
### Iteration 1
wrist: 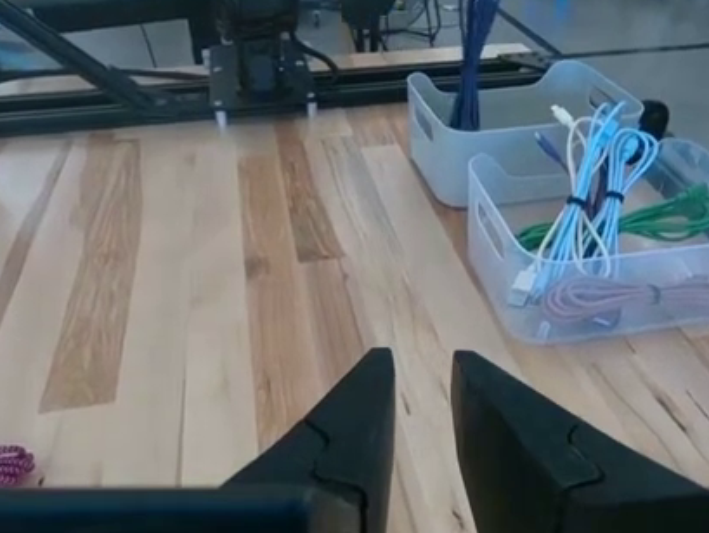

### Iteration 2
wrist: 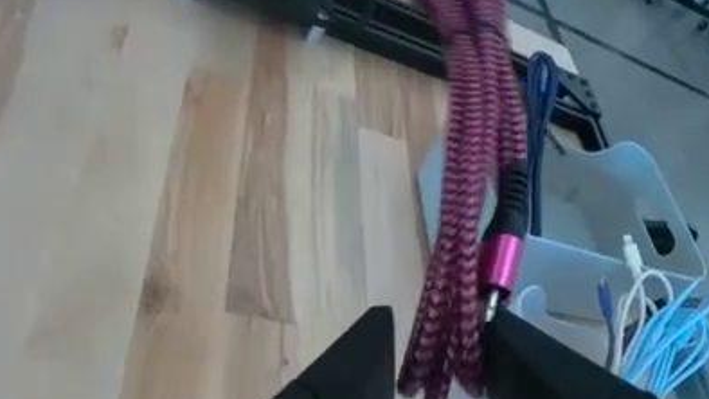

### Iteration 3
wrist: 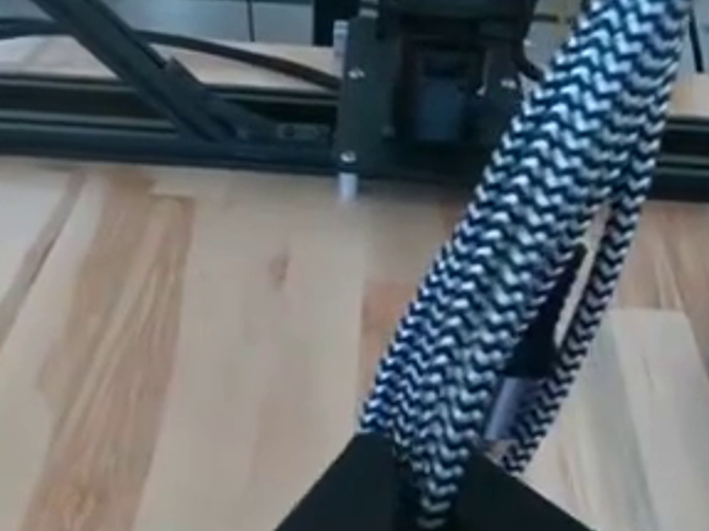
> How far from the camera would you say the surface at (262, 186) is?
roughly 50.8cm
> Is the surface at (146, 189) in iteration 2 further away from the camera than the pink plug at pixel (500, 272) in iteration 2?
yes
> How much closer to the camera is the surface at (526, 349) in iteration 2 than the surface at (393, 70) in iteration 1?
64.8cm
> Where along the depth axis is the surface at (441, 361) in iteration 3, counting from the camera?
roughly 9.2cm
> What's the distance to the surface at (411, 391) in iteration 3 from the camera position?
roughly 9.5cm
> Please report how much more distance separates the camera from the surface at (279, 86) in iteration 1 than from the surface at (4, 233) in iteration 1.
roughly 17.0cm
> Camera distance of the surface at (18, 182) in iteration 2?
roughly 31.0cm
